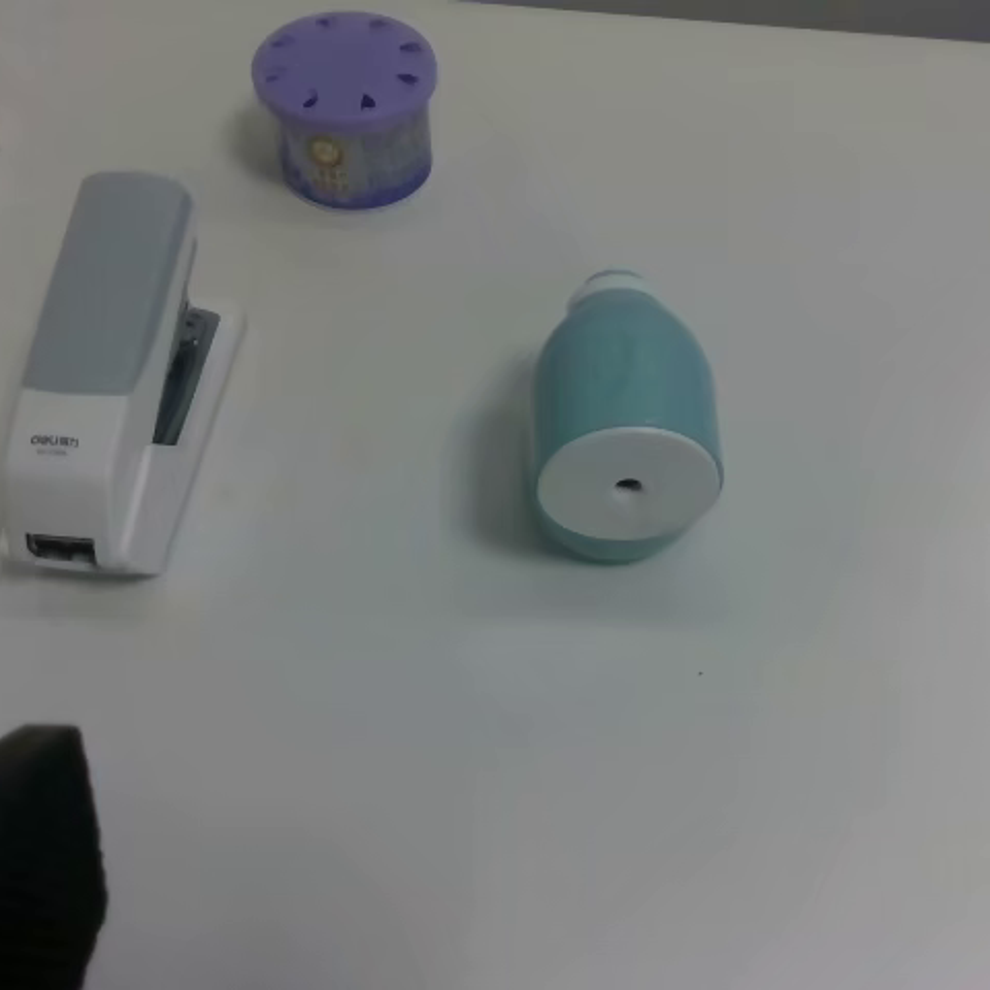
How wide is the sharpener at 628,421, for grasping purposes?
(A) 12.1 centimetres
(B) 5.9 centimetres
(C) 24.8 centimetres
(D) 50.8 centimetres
(B)
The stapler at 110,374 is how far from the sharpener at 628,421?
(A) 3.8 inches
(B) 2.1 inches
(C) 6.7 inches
(C)
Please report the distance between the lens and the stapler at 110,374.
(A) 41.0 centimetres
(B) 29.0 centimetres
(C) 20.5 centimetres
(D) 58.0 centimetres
(A)
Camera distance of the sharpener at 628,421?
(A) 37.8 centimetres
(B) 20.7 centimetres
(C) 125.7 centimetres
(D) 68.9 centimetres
(A)
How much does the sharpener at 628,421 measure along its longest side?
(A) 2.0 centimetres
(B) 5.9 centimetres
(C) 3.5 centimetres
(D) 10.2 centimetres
(D)
